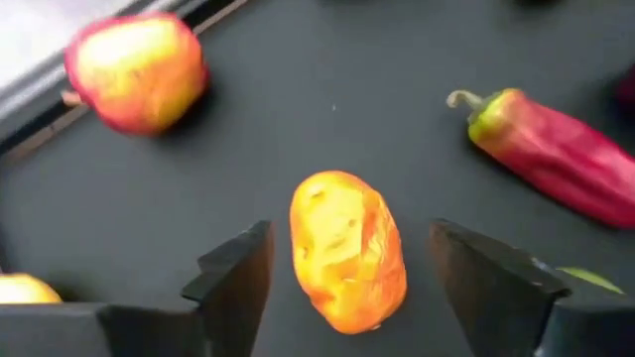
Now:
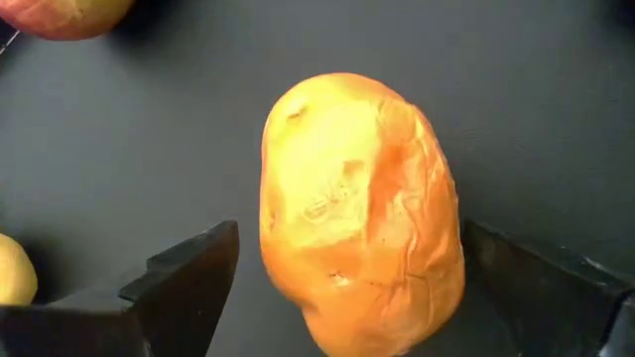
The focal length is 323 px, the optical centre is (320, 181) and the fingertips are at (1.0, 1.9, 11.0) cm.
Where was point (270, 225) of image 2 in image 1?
[303, 255]
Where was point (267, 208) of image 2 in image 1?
[299, 247]
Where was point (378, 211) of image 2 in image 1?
[365, 244]
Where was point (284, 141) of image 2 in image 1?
[312, 209]
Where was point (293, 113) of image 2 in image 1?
[314, 194]
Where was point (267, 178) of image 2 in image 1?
[300, 229]
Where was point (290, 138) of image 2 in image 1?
[315, 207]
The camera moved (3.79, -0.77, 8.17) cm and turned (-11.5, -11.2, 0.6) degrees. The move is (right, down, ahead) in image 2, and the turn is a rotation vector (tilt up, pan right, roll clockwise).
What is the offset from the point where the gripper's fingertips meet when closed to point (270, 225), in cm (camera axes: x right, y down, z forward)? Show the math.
In image 1: (303, 255)
Lens distortion: small
With the camera's turn undone = (303, 255) rotated by (11.5, 11.2, -0.6) degrees = (367, 189)
Parallax in x = 367 - 270 = 97 px
Pixels from centre = 367 - 320 = 47 px
Depth = (focal length * move right - pixels from centre * move ahead) / parallax = (323 * 3.79 - 47 * 8.17) / 97 = (1224.17 - 383.99) / 97 = 840.18 / 97 = 8.7 cm
Right of the camera = (x - centre x) * depth / focal length = (270 - 320) * 8.7 / 323 = -1.3 cm
Down from the camera = (y - centre y) * depth / focal length = (225 - 181) * 8.7 / 323 = 1.2 cm
Offset = (right, down, depth) - fingertips = (-1.3, 1.2, 8.7) - (1.0, 1.9, 11.0) = (-2.3, -0.7, -2.3) cm
If I closed now, would that point be between the fingertips? maybe
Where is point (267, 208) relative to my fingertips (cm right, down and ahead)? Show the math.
In image 1: (299, 247)
Lens distortion: small
With the camera's turn undone = (299, 247) rotated by (11.5, 11.2, -0.6) degrees = (363, 181)
Parallax in x = 363 - 267 = 96 px
Pixels from centre = 363 - 320 = 43 px
Depth = (focal length * move right - pixels from centre * move ahead) / parallax = (323 * 3.79 - 43 * 8.17) / 96 = (1224.17 - 351.31) / 96 = 872.86 / 96 = 9.1 cm
Right of the camera = (x - centre x) * depth / focal length = (267 - 320) * 9.1 / 323 = -1.5 cm
Down from the camera = (y - centre y) * depth / focal length = (208 - 181) * 9.1 / 323 = 0.8 cm
Offset = (right, down, depth) - fingertips = (-1.5, 0.8, 9.1) - (1.0, 1.9, 11.0) = (-2.5, -1.1, -1.9) cm
If I closed now, would that point be between the fingertips? maybe
